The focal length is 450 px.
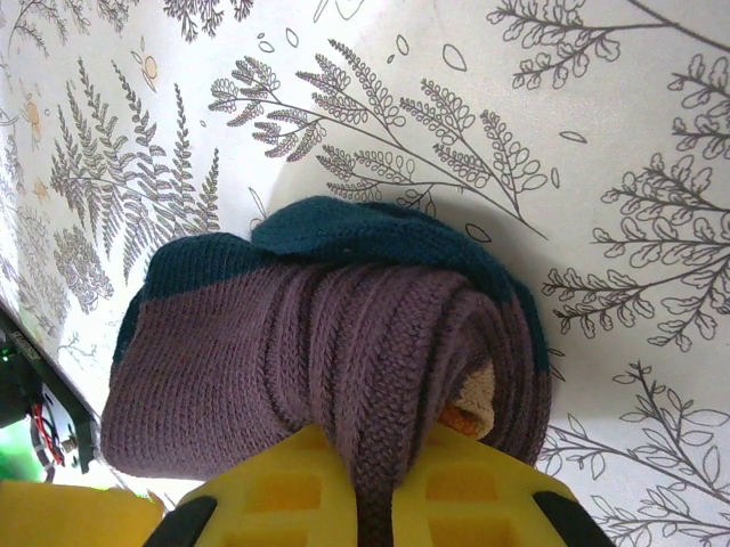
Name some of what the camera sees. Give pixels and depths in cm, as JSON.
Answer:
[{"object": "floral desk", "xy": [456, 137], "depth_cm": 9.6}]

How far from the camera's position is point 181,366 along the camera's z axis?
0.101 metres

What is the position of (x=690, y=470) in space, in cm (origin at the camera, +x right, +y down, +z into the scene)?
(6.3, 3.8, 8.6)

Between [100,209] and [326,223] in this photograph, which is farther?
[100,209]

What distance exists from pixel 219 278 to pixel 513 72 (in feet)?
0.257

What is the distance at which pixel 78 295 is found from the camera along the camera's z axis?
0.879 feet

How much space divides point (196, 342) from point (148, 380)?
0.044 feet

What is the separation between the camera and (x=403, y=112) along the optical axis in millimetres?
102

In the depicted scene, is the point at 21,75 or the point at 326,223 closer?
the point at 326,223

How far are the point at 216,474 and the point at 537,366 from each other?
2.92 inches

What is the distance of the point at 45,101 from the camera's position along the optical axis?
8.69 inches

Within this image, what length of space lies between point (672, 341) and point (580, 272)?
2.0 centimetres

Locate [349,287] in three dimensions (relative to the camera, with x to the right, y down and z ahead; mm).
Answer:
(-3, 3, 81)

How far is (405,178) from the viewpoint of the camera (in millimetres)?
107

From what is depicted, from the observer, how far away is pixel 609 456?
3.73 inches

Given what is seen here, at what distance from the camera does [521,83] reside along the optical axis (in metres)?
0.085

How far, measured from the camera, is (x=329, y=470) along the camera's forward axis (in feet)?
0.231
